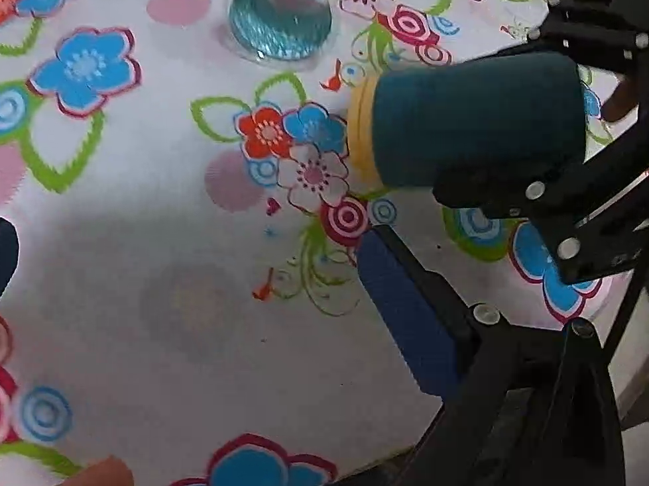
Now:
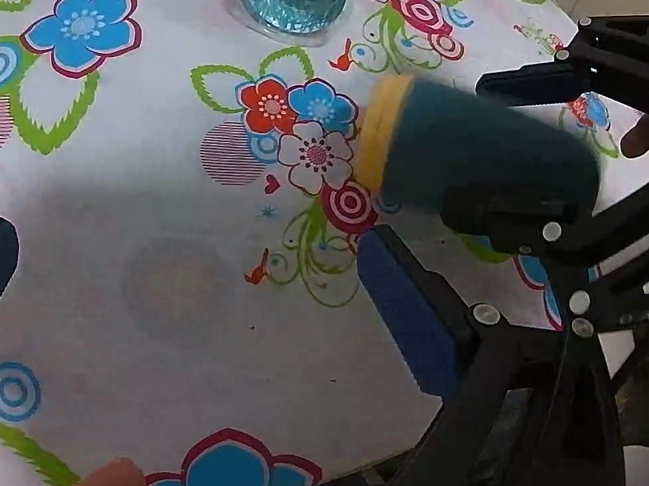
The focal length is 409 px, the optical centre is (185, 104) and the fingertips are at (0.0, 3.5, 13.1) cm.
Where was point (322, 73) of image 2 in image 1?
[314, 96]
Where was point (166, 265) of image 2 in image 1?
[179, 288]
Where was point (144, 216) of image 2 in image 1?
[155, 244]
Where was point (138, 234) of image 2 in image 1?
[152, 261]
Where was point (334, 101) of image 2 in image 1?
[327, 122]
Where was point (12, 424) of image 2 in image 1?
[46, 444]
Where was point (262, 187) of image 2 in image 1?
[264, 210]
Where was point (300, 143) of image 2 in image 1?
[297, 165]
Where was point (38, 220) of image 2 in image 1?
[57, 254]
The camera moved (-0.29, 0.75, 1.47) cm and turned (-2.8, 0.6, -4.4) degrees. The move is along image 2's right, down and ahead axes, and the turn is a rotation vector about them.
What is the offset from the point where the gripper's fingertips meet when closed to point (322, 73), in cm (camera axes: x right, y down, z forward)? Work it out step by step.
Same point in image 1: (314, 96)
Lens distortion: too large to triangulate
Depth by eye ≈ 23.9 cm
Right of the camera ≈ 8.4 cm
Down from the camera ≈ -1.9 cm
Offset = (right, down, depth) − fingertips = (8.4, -1.9, 23.9) − (0.0, 3.5, 13.1) = (8.4, -5.4, 10.8) cm
Is that point where the fingertips would close? no
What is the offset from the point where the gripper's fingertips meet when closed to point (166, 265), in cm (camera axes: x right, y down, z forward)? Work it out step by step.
Same point in image 1: (179, 288)
Lens distortion: too large to triangulate
Depth by eye ≈ 17.1 cm
Right of the camera ≈ -0.8 cm
Down from the camera ≈ 7.1 cm
Offset = (right, down, depth) − fingertips = (-0.8, 7.1, 17.1) − (0.0, 3.5, 13.1) = (-0.8, 3.6, 4.0) cm
Is that point where the fingertips would close? no
